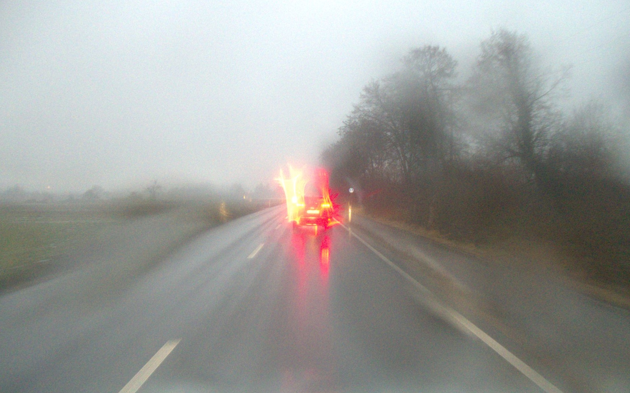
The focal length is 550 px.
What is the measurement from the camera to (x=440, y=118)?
45.1 metres

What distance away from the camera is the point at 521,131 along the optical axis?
29895mm

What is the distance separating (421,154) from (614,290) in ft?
119

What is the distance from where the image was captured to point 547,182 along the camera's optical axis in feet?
105

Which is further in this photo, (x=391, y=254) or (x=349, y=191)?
(x=349, y=191)

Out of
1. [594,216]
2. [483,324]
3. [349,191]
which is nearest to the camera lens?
[483,324]

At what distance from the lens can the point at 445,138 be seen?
4513cm

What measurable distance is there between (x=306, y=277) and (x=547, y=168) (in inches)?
679

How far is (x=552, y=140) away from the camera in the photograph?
30857 mm

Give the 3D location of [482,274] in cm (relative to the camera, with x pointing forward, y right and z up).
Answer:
(1264, 385, -171)

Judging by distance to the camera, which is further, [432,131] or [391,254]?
[432,131]

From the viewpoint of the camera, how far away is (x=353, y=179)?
76.5 meters

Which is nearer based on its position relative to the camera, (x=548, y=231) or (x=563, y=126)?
(x=548, y=231)

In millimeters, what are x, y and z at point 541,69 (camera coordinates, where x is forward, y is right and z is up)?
(29602, 12255, 6582)

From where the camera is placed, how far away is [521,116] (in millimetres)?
29511

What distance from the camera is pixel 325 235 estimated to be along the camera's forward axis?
22.9 meters

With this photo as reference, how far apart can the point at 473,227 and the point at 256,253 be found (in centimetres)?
1156

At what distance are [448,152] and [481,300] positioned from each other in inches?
1506

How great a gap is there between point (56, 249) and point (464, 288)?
2482cm

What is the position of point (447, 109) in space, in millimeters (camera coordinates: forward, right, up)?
(44764, 10843, 6825)

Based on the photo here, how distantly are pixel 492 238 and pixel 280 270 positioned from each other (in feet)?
37.5

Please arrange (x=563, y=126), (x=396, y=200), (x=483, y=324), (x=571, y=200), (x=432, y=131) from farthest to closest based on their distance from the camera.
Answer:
(x=432, y=131), (x=396, y=200), (x=563, y=126), (x=571, y=200), (x=483, y=324)

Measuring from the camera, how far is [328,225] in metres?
23.1
